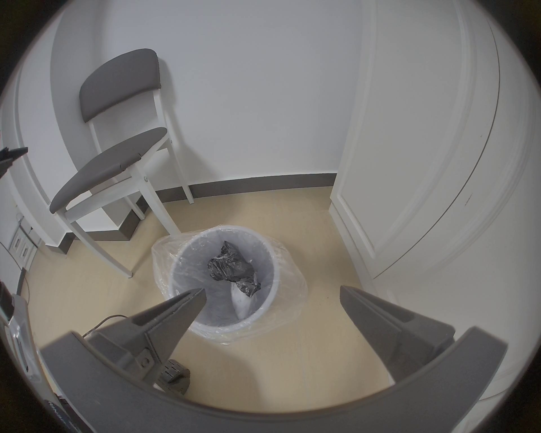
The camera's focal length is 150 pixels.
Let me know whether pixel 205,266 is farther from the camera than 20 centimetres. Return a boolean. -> true
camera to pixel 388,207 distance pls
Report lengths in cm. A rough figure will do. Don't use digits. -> thirty-one centimetres
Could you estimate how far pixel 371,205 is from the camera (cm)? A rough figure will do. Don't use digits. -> thirty-eight centimetres
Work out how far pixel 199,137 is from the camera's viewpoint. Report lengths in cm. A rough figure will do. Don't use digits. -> fifty-seven centimetres
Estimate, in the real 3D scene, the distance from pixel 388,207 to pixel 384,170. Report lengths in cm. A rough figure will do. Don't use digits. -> nine centimetres
